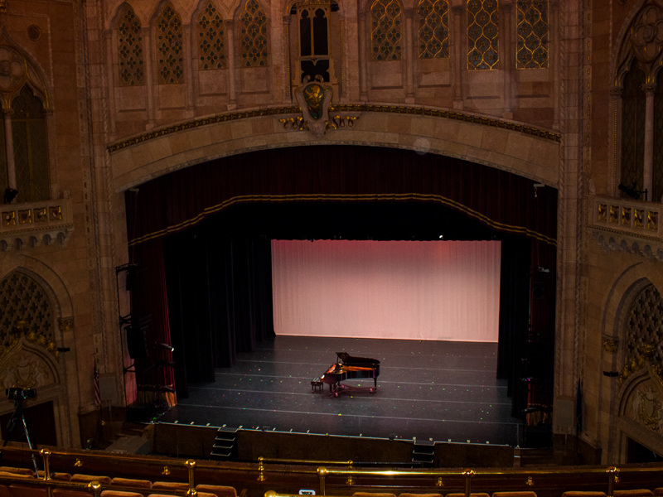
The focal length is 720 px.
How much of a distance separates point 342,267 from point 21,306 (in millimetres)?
10264

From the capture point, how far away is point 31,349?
15.1 metres

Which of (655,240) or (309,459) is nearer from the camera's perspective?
(655,240)

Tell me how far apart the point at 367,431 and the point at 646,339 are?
6.23m

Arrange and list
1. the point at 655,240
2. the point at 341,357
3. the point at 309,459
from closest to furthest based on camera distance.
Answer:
the point at 655,240
the point at 309,459
the point at 341,357

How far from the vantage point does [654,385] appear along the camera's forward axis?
39.6 ft

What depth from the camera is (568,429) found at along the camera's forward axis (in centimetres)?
1392

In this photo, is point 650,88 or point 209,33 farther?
point 209,33

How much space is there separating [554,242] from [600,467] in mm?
6643

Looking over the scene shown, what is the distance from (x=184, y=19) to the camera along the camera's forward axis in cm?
1516

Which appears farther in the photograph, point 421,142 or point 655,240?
point 421,142

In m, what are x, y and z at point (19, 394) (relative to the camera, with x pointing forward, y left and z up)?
(9.33, 4.02, -1.89)

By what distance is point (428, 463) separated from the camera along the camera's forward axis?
48.5 ft

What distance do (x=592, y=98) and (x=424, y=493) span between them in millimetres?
8113

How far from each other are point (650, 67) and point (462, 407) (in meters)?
8.73

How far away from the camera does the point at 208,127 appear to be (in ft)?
50.2

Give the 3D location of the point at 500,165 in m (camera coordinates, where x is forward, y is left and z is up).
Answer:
(13.92, -3.26, 1.60)

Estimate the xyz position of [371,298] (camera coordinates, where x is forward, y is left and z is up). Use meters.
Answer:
(22.55, -1.25, -1.56)

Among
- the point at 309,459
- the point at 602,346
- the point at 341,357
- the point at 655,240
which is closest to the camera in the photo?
the point at 655,240

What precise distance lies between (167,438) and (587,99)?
37.5ft

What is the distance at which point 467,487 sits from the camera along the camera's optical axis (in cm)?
727

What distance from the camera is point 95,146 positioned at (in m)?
15.8

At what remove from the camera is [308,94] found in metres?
14.5
